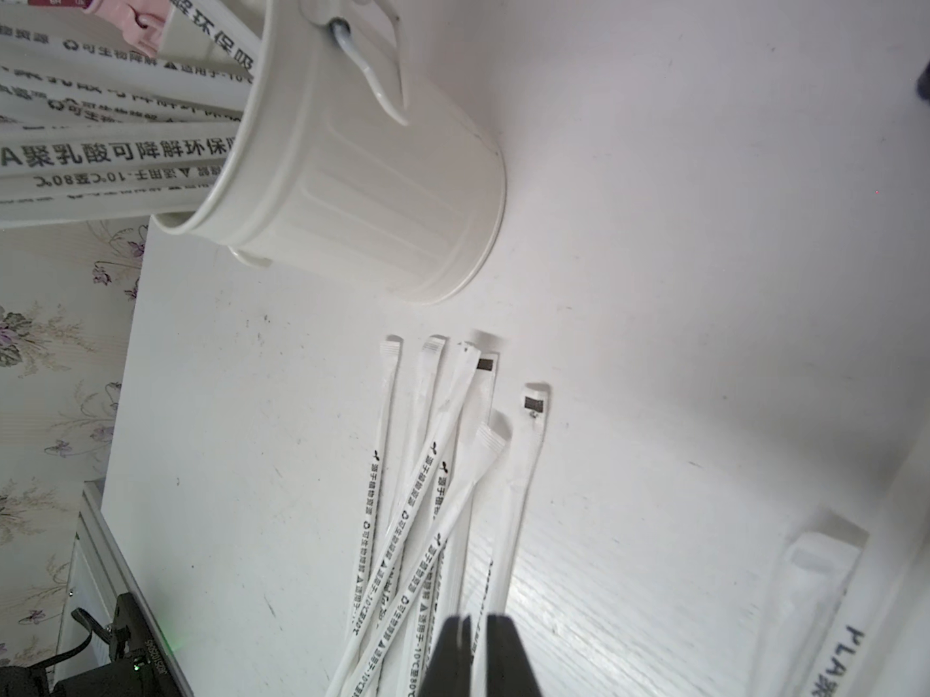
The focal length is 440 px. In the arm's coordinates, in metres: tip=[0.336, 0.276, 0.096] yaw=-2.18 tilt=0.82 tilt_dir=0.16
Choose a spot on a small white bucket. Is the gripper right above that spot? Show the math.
Small white bucket: at (348, 194)
Going straight down, the gripper lands at: (613, 550)
Offset right in the picture: about -0.059 m
Offset up in the picture: about 0.116 m
Picture right, in the arm's axes = (cos(yaw), sin(yaw)) = (cos(-2.18), sin(-2.18)) = (-0.572, -0.820)
Picture up, in the arm's axes = (-sin(yaw), cos(yaw)) = (0.820, -0.572)
Move = offset right * picture right + offset up * picture up = -0.059 * (-0.572, -0.820) + 0.116 * (0.820, -0.572) = (0.129, -0.018) m
Target = tip + move = (0.336, 0.276) + (0.129, -0.018) = (0.465, 0.258) m
Distance to move = sqrt(0.129^2 + (-0.018)^2) = 0.130 m
Lined up (within 0.02 m)? 0.130 >= 0.02, so no
